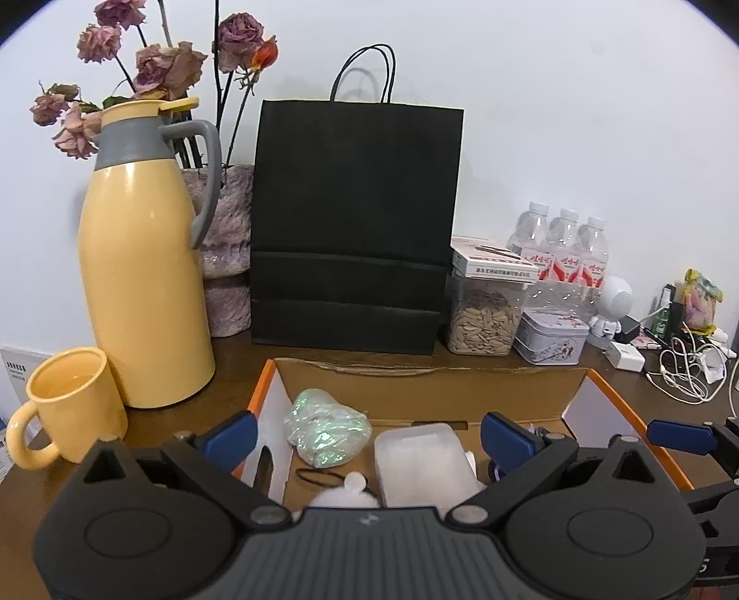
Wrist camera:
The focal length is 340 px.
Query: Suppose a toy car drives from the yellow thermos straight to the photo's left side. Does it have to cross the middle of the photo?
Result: No
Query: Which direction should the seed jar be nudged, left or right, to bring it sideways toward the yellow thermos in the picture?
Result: Left
